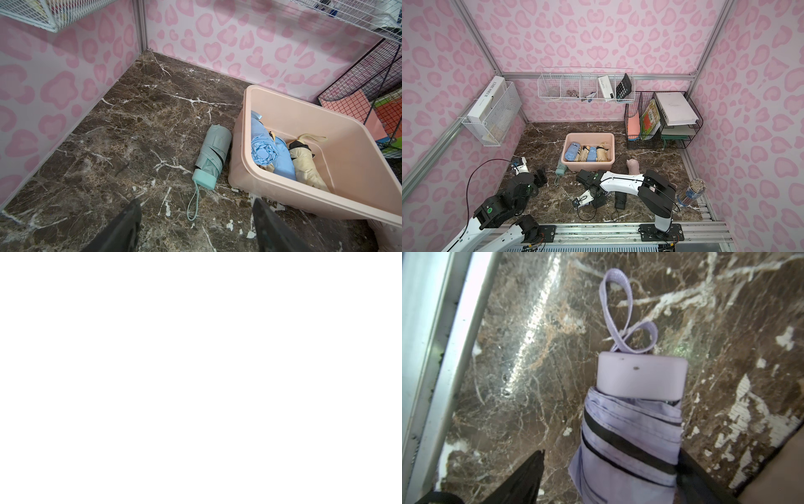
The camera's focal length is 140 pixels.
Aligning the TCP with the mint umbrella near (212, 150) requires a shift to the right.
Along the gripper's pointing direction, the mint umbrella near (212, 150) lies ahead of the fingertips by 8.7 inches.
